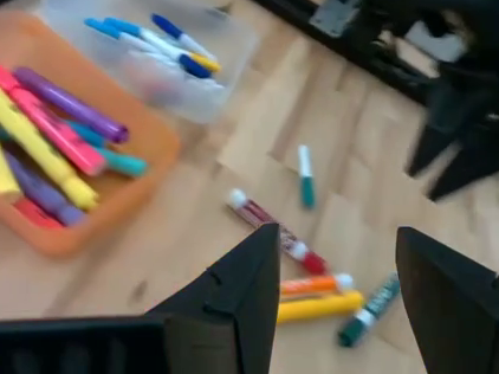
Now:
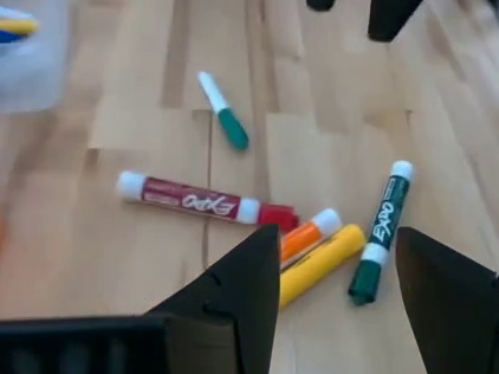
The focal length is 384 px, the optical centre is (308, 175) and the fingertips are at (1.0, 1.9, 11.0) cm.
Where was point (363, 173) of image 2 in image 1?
[377, 261]
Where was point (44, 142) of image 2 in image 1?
[194, 145]
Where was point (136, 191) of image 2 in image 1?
[238, 204]
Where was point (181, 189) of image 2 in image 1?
[265, 217]
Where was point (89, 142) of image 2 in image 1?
[218, 157]
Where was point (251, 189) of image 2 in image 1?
[304, 237]
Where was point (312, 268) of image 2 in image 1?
[321, 306]
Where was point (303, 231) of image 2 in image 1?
[325, 280]
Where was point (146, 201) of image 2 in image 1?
[241, 214]
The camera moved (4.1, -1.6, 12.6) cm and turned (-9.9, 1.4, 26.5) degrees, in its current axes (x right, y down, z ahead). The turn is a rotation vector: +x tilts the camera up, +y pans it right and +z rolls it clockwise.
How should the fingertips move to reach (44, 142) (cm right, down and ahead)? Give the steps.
In image 1: (194, 145)
Lens distortion: small
With the camera's turn undone = (194, 145) rotated by (9.9, -1.4, -26.5) degrees = (165, 137)
Parallax in x = 165 - 44 = 121 px
Pixels from centre = 165 - 308 = -143 px
Depth = (focal length * move right - pixels from centre * move ahead) / parallax = (384 * 4.1 - (-143) * 12.6) / 121 = (1574.4 - (-1801.8)) / 121 = 3376.2 / 121 = 27.9 cm
Right of the camera: about -19.4 cm
Down from the camera: about -2.4 cm
Offset = (right, down, depth) - fingertips = (-19.4, -2.4, 27.9) - (1.0, 1.9, 11.0) = (-20.4, -4.3, 16.9) cm
Between the fingers? no
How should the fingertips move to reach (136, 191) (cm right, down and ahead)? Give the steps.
In image 1: (238, 204)
Lens distortion: small
With the camera's turn undone = (238, 204) rotated by (9.9, -1.4, -26.5) degrees = (234, 170)
Parallax in x = 234 - 136 = 98 px
Pixels from centre = 234 - 308 = -74 px
Depth = (focal length * move right - pixels from centre * move ahead) / parallax = (384 * 4.1 - (-74) * 12.6) / 98 = (1574.4 - (-932.4)) / 98 = 2506.8 / 98 = 25.6 cm
Right of the camera = (x - centre x) * depth / focal length = (136 - 308) * 25.6 / 384 = -11.5 cm
Down from the camera = (y - centre y) * depth / focal length = (191 - 175) * 25.6 / 384 = 1.1 cm
Offset = (right, down, depth) - fingertips = (-11.5, 1.1, 25.6) - (1.0, 1.9, 11.0) = (-12.5, -0.8, 14.6) cm
Between the fingers? no
